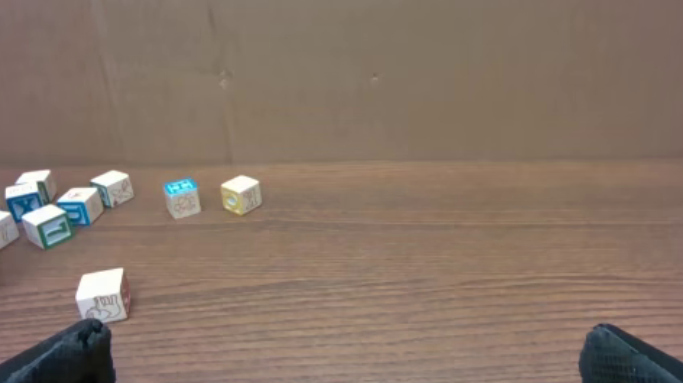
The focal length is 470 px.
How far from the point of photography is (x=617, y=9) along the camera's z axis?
0.538m

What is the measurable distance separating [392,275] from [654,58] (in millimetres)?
448

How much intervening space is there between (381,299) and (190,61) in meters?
0.393

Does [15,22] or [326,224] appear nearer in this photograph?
[326,224]

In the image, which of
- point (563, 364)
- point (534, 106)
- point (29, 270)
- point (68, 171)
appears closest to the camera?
point (563, 364)

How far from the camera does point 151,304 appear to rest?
0.390m

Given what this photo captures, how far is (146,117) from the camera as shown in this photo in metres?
0.628

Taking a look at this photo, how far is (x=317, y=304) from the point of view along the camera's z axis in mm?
381

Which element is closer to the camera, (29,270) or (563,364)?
(563,364)

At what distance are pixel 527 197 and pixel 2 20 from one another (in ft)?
2.193

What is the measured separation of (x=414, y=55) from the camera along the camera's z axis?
57.4 cm

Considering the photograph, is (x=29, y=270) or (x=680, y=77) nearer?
(x=29, y=270)

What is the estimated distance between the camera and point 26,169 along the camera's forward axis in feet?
2.146

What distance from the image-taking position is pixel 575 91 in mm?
586

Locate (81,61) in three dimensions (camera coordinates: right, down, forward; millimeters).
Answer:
(-329, -165, 597)

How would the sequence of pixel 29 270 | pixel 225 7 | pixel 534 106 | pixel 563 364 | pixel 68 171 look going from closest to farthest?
pixel 563 364 < pixel 29 270 < pixel 225 7 < pixel 534 106 < pixel 68 171

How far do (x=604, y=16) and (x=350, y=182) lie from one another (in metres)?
0.365

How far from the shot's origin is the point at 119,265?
0.440 m

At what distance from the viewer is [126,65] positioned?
1.953 ft

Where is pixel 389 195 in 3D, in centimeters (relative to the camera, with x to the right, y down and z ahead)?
(5.7, 0.5, 54.6)

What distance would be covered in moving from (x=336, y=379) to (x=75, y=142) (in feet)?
1.737

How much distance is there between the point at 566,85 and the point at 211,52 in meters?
0.450

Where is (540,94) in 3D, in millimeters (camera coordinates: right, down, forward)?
(256, -125, 590)
